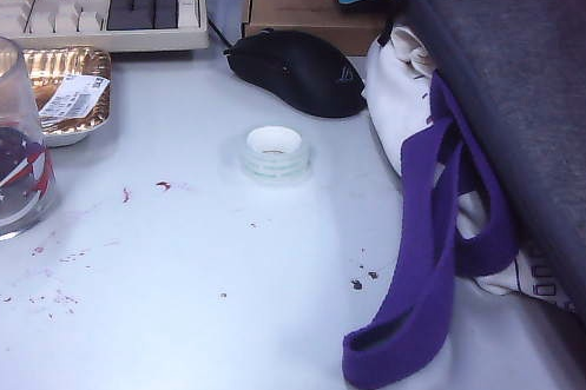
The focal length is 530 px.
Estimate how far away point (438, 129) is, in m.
0.289
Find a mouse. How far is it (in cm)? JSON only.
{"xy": [298, 70], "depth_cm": 40.8}
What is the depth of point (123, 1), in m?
0.472
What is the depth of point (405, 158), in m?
0.296
